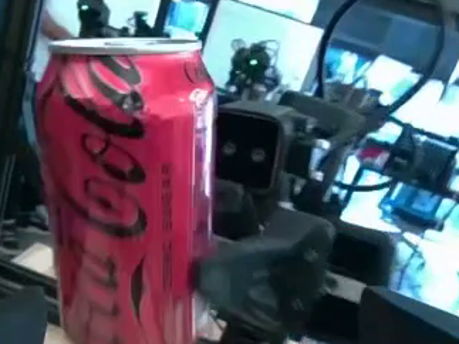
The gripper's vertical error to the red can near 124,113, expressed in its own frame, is 4 centimetres up.
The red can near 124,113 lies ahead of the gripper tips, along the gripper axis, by 5 centimetres.
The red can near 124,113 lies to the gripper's left.
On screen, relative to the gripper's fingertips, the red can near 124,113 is higher.
